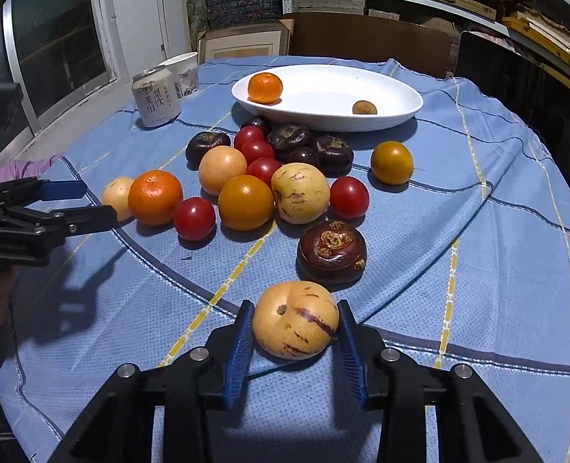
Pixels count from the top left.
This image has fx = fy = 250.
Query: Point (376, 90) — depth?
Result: 33.7 cm
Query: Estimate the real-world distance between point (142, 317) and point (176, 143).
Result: 22.1 cm
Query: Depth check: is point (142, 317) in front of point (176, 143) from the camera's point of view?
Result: yes
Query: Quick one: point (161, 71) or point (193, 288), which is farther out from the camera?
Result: point (161, 71)
